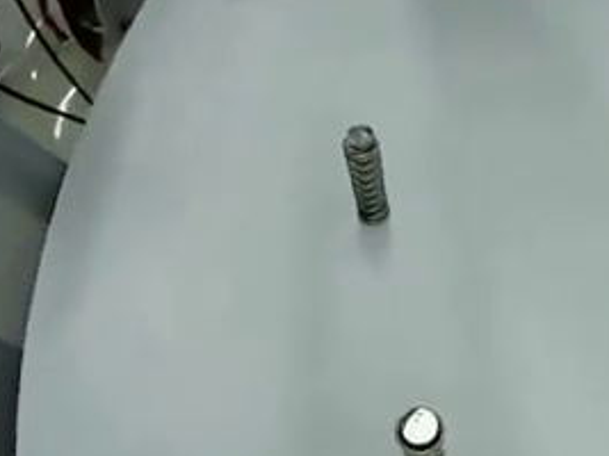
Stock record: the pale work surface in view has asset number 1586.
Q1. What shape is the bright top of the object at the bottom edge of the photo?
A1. Its bright top is round.

Q2. So how far away from us is the spring seen at [366, 174] in this picture, in inches?
A2. 8.4 inches

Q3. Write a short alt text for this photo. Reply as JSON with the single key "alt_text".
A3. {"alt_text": "A small metal coil and a shiny round-topped metal piece on a pale grey surface"}

Q4. How far is the spot at pixel [484, 194] from me, looking through this camera, in inches?
A4. 9.4 inches

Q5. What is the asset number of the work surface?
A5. 1586

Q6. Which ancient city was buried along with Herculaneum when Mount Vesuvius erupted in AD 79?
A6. Pompeii

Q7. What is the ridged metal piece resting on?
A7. A pale grey surface

